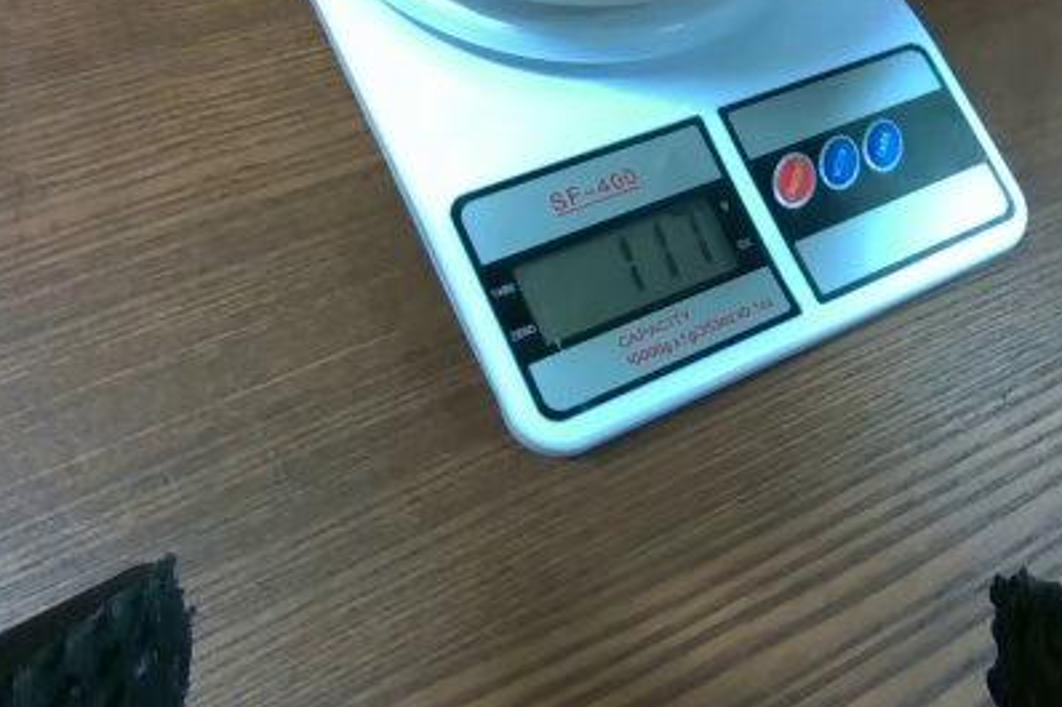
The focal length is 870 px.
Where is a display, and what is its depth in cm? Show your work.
Pixel: (657, 254)
Edges: (531, 309), (719, 226)
Size in pixels = √((719 - 531)² + (309 - 226)²) = 206 px
Actual size ≈ 5.1 cm
Depth = focal length × actual size / size in pixels = 870 × 5.1 / 206 = 21.5 cm
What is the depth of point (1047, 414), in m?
0.230
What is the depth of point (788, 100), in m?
0.225
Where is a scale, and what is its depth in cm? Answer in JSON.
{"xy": [700, 169], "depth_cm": 21.4}
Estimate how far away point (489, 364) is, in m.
0.189
